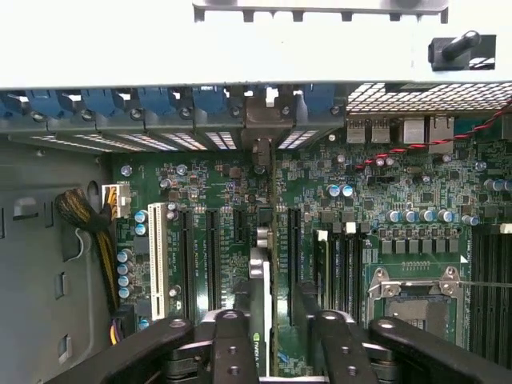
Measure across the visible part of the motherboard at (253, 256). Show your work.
Actual size ≈ 27.5 cm
Edges: (119, 263), (474, 245)
Size in the image = sqrt((474 - 119)^2 + (263 - 245)^2) = 355 px
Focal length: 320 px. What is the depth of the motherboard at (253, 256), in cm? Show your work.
Distance = focal length * actual size / size in the image = 320 * 27.5 / 355 = 24.8 cm
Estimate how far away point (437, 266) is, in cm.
24.4
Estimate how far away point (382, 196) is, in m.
0.24
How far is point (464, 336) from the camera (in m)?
0.25
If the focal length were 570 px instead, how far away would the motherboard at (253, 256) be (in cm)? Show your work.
Distance = focal length * actual size / size in the image = 570 * 27.5 / 355 = 44.2 cm
